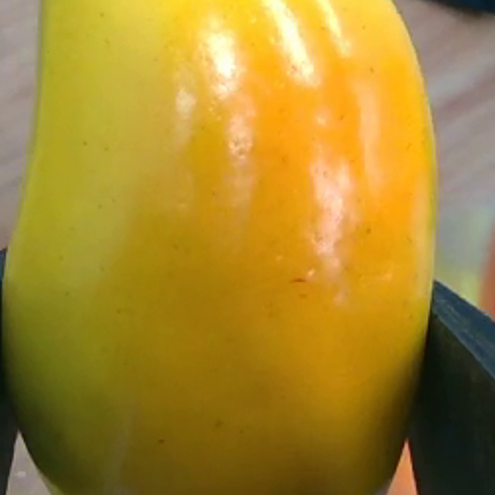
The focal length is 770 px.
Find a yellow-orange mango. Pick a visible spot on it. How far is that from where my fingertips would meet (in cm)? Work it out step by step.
Where the fingertips would meet: at (215, 274), depth: about 14.9 cm
Yellow-orange mango: at (217, 231), depth: about 9.5 cm
Forward = object depth - fingertip depth = 9.5 - 14.9 = -5.4 cm
Right of the fingertips: about 0.1 cm
Down from the fingertips: about -1.2 cm
Straight-line distance = sqrt(forward^2 + right^2 + down^2) = sqrt((-5.4)^2 + 0.1^2 + (-1.2)^2) = 5.5 cm
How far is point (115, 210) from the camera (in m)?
0.097
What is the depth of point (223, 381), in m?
0.097
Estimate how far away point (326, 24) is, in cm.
10.1
